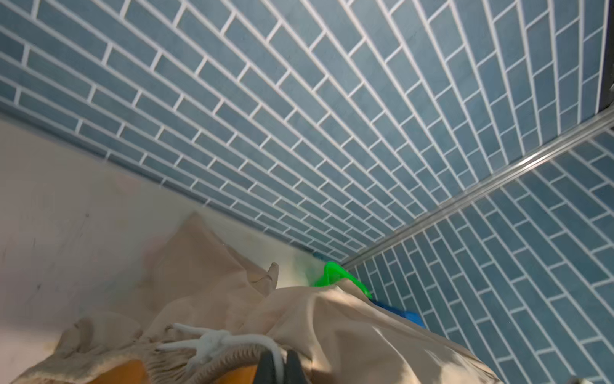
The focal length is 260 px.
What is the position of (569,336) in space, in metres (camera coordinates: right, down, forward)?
(0.609, 0.316, 0.651)

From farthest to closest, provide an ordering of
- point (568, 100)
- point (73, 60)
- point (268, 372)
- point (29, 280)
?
point (568, 100)
point (73, 60)
point (29, 280)
point (268, 372)

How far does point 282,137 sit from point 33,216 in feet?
1.535

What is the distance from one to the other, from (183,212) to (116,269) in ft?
0.680

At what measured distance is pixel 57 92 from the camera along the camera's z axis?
1.379ft

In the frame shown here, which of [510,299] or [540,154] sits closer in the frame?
[510,299]

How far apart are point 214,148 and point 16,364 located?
44.5cm

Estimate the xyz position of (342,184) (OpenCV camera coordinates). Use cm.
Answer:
(9.6, -1.5, 75.9)

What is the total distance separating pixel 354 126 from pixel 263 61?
0.833ft

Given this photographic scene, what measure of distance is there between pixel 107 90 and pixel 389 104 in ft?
1.834

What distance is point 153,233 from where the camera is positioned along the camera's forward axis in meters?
0.504

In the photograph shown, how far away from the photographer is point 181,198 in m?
0.622

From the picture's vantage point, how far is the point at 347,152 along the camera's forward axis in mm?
677

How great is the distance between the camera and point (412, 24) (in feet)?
1.587

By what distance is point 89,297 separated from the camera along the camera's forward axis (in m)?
0.358

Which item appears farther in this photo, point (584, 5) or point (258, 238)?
point (258, 238)

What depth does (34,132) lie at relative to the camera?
42.9cm

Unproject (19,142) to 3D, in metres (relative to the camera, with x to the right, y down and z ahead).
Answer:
(-0.504, -0.083, 0.400)

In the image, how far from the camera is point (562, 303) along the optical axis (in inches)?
26.84

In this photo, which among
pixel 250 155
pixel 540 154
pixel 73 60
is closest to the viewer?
pixel 73 60

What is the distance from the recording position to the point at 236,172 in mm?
634

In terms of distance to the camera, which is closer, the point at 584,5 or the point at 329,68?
the point at 329,68

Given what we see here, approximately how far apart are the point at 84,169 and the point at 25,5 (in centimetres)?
24.4
